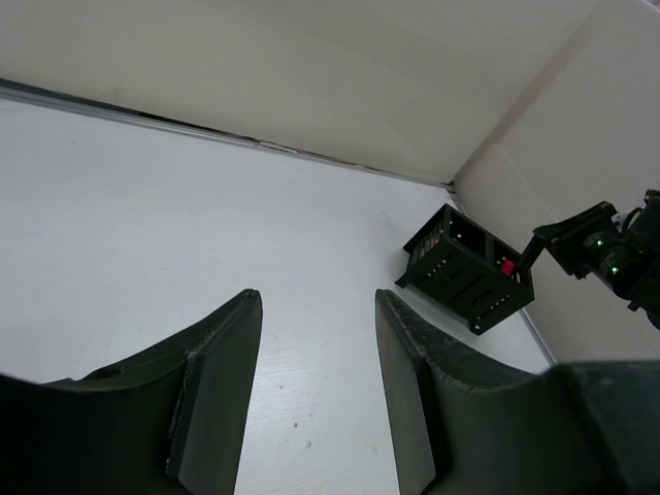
Q: Which sits closer to the camera, the surface at 43,455 or the surface at 161,158, in this frame? Reply in plain English.
A: I'd say the surface at 43,455.
Q: Are the camera and the surface at 190,67 separated by more than 18 inches? Answer yes or no.
A: Yes
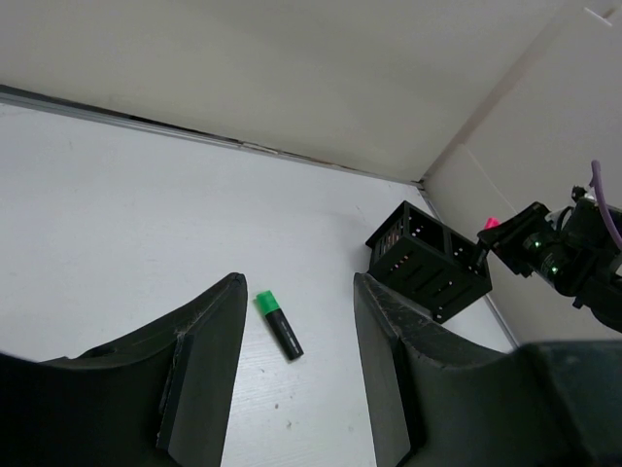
Q: Which sits closer to the camera, the surface at 398,183 or the surface at 294,248, in this frame? Reply in plain English.
A: I'd say the surface at 294,248.
Q: Are the camera and the surface at 34,278 separated by more than 30 inches? Answer yes or no.
A: No
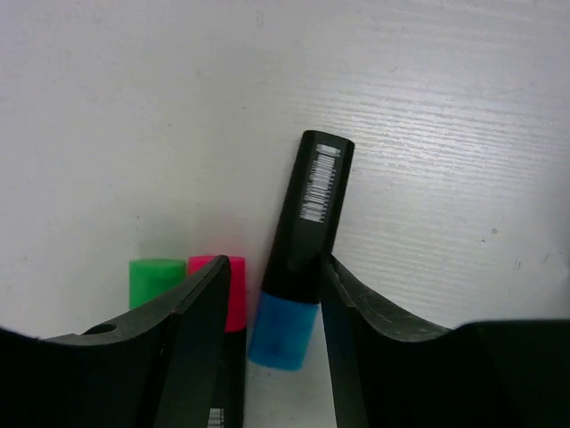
Q: Are the camera and the surface at 164,260 separated by more than 8.5 inches? Answer yes or no.
A: No
